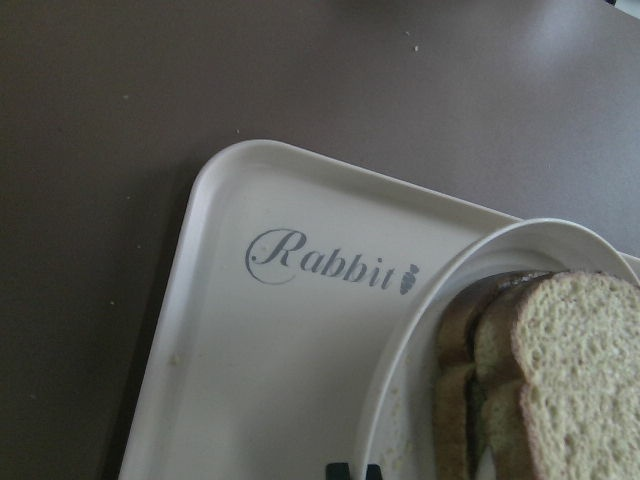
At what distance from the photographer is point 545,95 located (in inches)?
12.13

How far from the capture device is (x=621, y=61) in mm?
349

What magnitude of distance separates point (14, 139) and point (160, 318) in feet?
0.31

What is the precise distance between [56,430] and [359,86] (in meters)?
0.21

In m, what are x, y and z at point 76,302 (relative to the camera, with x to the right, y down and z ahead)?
(-0.095, 0.023, 0.181)

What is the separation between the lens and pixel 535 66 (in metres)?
0.31

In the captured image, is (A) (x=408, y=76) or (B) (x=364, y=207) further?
(A) (x=408, y=76)

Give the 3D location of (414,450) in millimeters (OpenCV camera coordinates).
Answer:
(36, 79, 177)

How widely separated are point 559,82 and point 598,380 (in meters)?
0.23

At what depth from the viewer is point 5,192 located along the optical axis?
0.18 metres

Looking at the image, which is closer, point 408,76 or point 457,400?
point 457,400

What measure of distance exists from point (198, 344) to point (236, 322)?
0.059 ft

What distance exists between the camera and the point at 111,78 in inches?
8.12

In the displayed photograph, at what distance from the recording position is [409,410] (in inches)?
7.04

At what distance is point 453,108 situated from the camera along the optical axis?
27.6 cm

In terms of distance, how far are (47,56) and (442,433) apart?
0.734 ft

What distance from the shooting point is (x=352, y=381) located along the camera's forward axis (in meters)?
0.21

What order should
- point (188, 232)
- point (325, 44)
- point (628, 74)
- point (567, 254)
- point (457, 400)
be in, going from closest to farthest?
point (457, 400) < point (188, 232) < point (567, 254) < point (325, 44) < point (628, 74)

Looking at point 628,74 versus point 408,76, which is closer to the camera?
point 408,76

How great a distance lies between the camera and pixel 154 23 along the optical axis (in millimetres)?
220

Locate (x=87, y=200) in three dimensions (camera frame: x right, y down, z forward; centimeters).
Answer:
(-9.6, -1.7, 19.1)

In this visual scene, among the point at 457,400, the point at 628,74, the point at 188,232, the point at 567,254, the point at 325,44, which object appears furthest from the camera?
the point at 628,74

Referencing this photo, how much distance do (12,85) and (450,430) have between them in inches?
8.72
